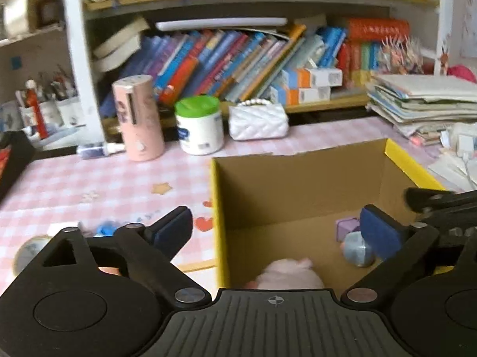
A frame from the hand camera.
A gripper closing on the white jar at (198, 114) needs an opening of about 91 mm.
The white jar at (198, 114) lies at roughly 542 mm from the camera.
